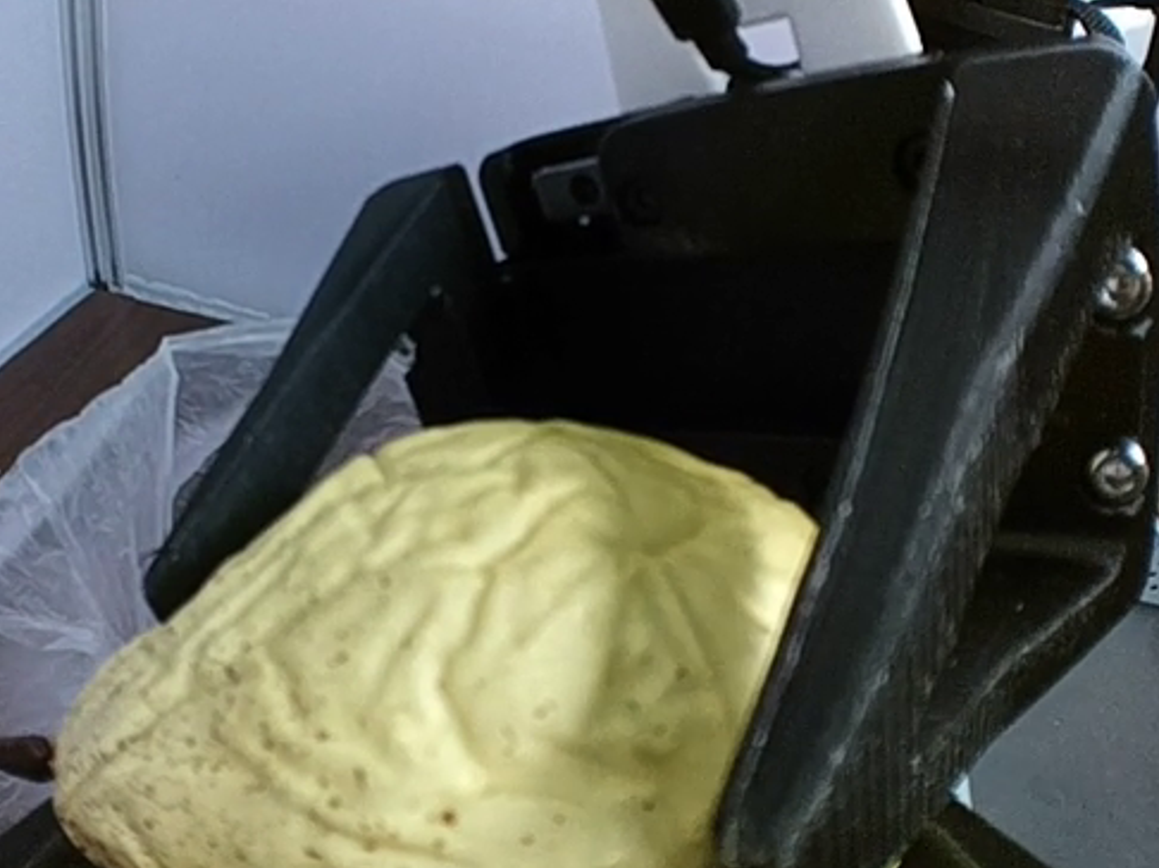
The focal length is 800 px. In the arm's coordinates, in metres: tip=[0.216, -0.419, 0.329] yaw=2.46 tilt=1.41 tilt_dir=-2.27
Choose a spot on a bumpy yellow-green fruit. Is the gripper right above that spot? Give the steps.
Bumpy yellow-green fruit: pixel (459, 704)
Going straight down, the gripper lands at: (505, 801)
Error right in the picture ≈ -0.010 m
Error up in the picture ≈ -0.017 m (measured parallel to the ground, though from here the point appears above the landing spot)
Picture right, in the arm's axes = (cos(yaw), sin(yaw)) = (cos(2.46), sin(2.46)) = (-0.777, 0.630)
Picture up, in the arm's axes = (-sin(yaw), cos(yaw)) = (-0.630, -0.777)
Move = error right × picture right + error up × picture up = -0.010 × (-0.777, 0.630) + (-0.017) × (-0.630, -0.777) = (0.018, 0.007) m
Target = tip + move = (0.216, -0.419) + (0.018, 0.007) = (0.234, -0.412) m
Length of the move = √(0.018² + 0.007²) = 0.019 m
Lined up (within 0.02 m)? 0.019 < 0.02, so yes
